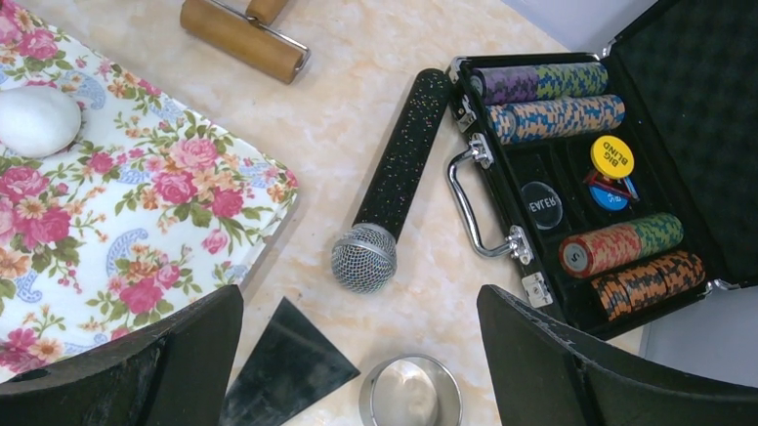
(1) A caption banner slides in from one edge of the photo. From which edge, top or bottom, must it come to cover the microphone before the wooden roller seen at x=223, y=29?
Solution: Bottom.
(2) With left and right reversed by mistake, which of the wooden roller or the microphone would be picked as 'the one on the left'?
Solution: The microphone.
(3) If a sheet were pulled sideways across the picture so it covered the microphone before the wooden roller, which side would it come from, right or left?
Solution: Right.
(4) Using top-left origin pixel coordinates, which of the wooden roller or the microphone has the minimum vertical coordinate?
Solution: The wooden roller.
